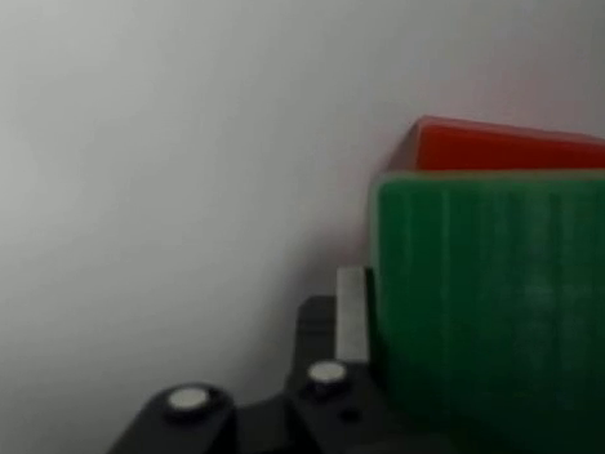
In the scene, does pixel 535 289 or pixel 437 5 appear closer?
pixel 535 289

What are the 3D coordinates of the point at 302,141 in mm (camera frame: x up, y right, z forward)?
(24, 0, 250)

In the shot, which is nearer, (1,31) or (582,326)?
(582,326)

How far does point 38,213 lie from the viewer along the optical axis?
0.263 meters

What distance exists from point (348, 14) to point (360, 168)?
1.68 inches

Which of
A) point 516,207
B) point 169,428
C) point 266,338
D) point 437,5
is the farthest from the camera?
point 266,338

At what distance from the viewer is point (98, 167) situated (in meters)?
0.258

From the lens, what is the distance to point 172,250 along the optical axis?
0.260 metres

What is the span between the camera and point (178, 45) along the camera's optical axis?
25.0cm

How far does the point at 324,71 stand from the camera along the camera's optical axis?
0.808ft

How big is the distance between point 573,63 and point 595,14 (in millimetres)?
14

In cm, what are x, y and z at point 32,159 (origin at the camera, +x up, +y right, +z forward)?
(2.0, -7.8, 26.0)

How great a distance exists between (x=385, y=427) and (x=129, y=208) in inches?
6.39

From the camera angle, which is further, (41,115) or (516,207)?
(41,115)

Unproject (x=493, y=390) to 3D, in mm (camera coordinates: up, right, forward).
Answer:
(-26, 30, 139)

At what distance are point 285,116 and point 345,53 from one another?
0.024m

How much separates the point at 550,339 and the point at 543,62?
123mm

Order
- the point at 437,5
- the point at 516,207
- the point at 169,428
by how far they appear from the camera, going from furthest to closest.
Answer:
the point at 437,5 > the point at 516,207 > the point at 169,428

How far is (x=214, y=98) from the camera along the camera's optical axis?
9.88 inches

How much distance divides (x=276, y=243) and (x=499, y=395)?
126mm

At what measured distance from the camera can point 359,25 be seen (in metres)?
0.243

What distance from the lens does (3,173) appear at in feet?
0.859

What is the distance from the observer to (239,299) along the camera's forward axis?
26.1 cm
